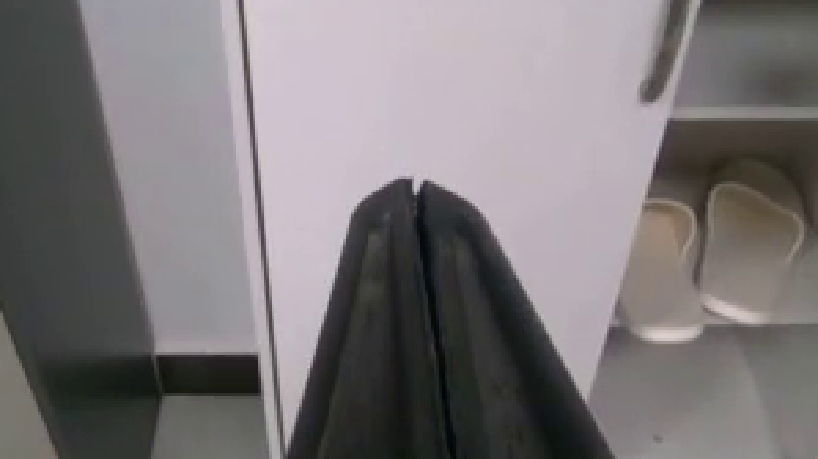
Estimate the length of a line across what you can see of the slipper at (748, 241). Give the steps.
True size ~ 7.9 cm
Endpoints: (706, 238), (802, 246)
Size in pixels = sqrt((802 - 706)**2 + (246 - 238)**2) = 96 px
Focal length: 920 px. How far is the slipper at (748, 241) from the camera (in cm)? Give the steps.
Distance = focal length * true size / size in pixels = 920 * 7.9 / 96 = 75.7 cm
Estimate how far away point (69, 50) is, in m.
0.745
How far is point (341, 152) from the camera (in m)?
0.535
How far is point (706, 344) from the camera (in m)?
0.958
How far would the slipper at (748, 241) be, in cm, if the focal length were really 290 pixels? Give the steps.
Distance = focal length * true size / size in pixels = 290 * 7.9 / 96 = 23.9 cm
